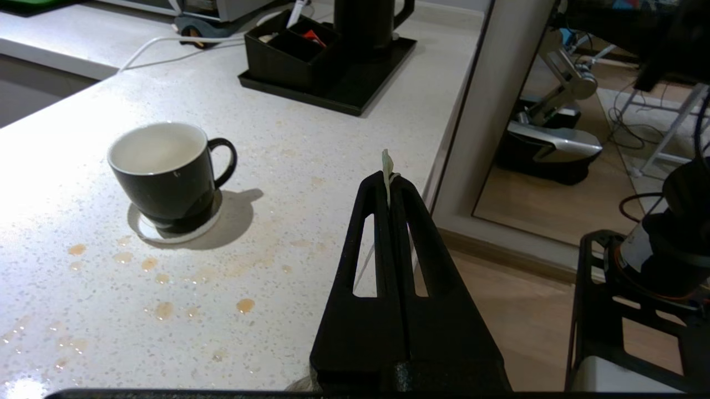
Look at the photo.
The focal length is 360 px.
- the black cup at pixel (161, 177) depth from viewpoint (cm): 33
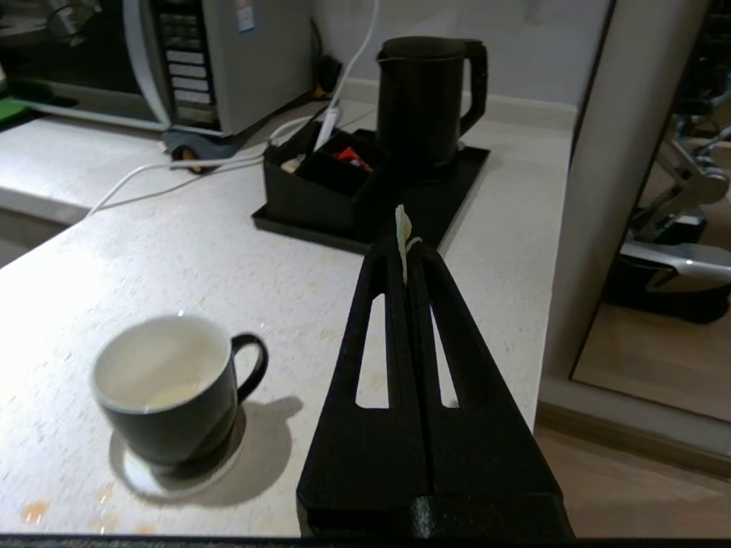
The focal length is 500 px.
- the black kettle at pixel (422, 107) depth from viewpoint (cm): 69
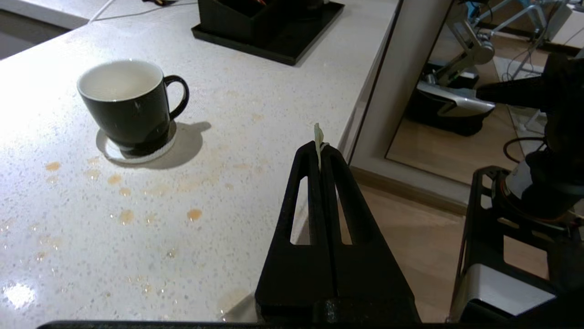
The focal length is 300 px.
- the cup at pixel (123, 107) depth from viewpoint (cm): 32
